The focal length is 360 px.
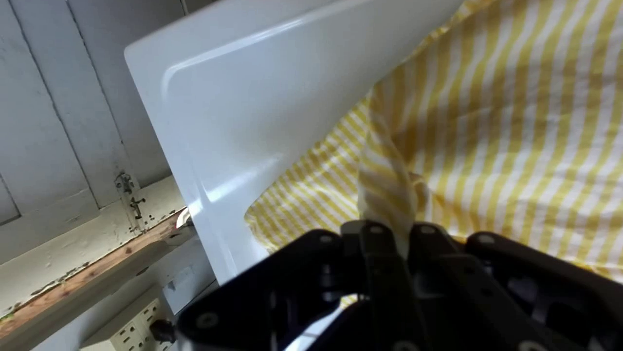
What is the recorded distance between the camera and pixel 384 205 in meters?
0.15

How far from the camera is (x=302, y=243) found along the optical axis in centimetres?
11.8

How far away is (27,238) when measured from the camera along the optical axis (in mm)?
536

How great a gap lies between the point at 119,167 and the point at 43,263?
0.20 metres

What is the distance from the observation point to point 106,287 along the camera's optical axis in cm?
51.3

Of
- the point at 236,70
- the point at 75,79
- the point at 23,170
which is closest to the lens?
the point at 236,70

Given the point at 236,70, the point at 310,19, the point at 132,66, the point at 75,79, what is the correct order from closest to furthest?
the point at 310,19 → the point at 236,70 → the point at 132,66 → the point at 75,79

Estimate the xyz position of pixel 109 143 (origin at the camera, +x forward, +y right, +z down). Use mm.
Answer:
(646, -370, -60)

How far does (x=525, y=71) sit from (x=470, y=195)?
74 millimetres

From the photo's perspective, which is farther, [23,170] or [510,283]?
[23,170]

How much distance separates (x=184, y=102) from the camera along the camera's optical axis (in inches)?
14.55

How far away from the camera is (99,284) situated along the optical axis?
20.49 inches

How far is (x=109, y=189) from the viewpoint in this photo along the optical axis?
2.099ft

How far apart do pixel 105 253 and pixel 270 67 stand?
0.52 metres

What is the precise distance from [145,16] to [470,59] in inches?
28.66

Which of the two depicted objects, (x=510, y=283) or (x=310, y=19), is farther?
(x=310, y=19)

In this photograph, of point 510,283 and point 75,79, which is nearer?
point 510,283

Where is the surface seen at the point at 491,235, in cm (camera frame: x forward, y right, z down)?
(12.0, 6.0, 2.0)

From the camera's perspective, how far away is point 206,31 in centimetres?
32.4

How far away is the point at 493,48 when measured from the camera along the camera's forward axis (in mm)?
193

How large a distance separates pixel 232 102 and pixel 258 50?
0.191ft

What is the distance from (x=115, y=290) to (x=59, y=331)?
77 mm

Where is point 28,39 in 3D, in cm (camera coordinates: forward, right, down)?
(54.5, -43.5, -20.9)
